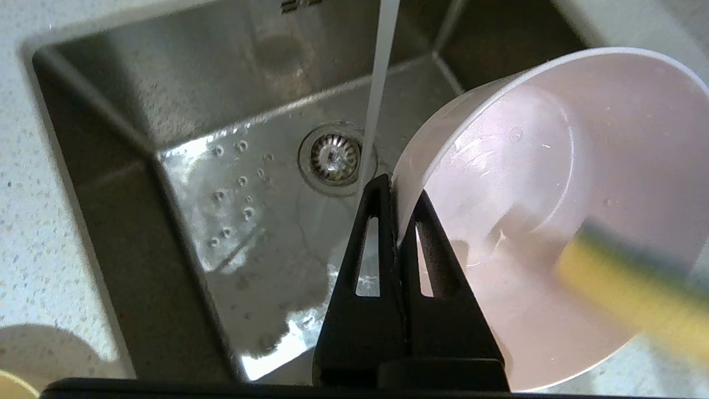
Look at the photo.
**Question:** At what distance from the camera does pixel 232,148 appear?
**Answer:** Approx. 0.524 meters.

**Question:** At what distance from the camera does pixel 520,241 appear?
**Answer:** Approx. 0.205 meters.

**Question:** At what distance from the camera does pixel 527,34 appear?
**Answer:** Approx. 0.453 meters.

